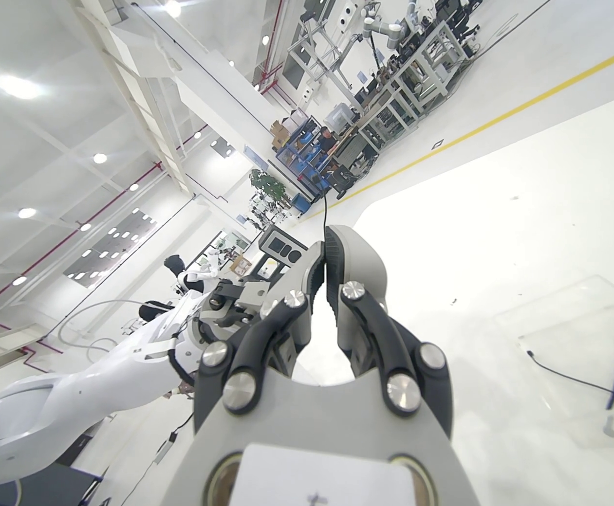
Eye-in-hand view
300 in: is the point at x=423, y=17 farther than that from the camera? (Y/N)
N
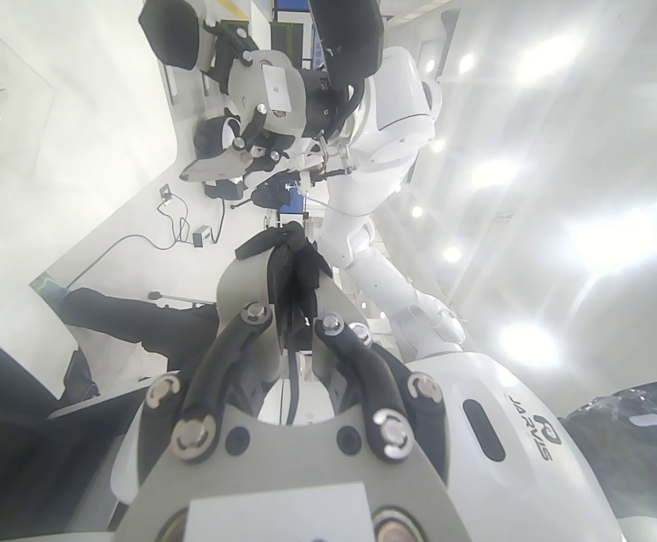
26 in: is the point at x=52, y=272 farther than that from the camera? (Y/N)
Y
